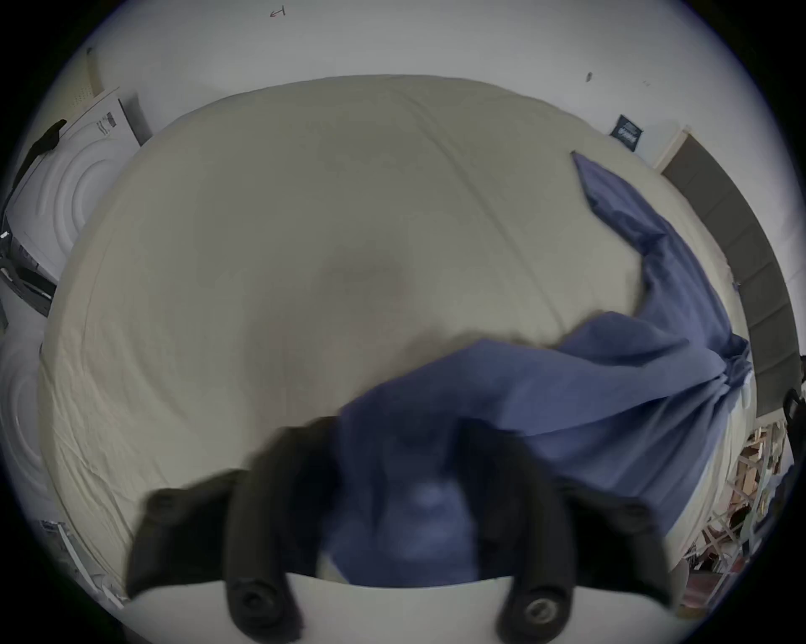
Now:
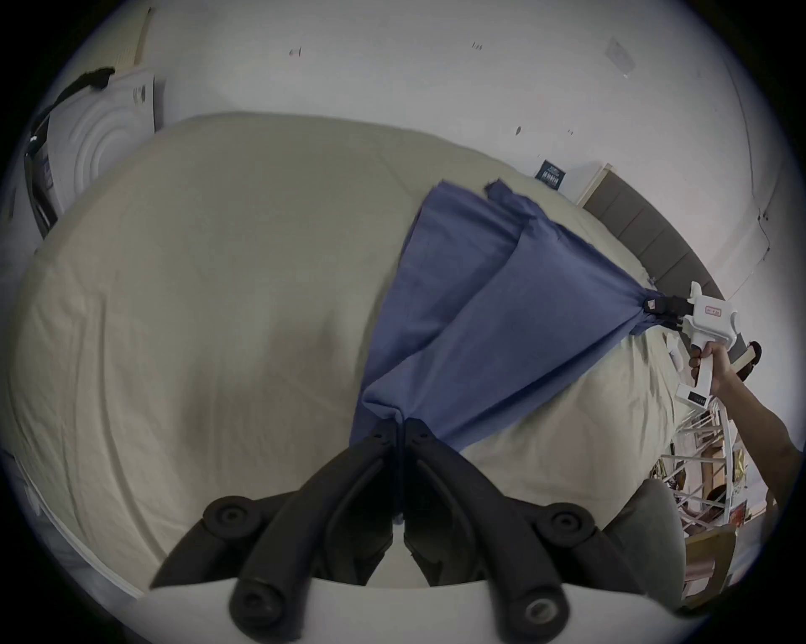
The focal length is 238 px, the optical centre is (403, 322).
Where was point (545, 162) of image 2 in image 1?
[622, 118]
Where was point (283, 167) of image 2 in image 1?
[253, 206]
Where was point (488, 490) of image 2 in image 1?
on the gripper
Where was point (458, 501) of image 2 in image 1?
on the gripper
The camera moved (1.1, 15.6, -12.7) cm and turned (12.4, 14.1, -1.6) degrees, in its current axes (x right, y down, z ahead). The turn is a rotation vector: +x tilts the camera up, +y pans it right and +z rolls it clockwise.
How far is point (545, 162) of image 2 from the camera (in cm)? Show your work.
Match in image 1: (622, 118)
Lens distortion: too large to triangulate
Depth ≈ 89.6 cm
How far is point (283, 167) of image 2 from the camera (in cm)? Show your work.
Match in image 1: (253, 206)
Lens distortion: too large to triangulate
Depth ≈ 27.2 cm
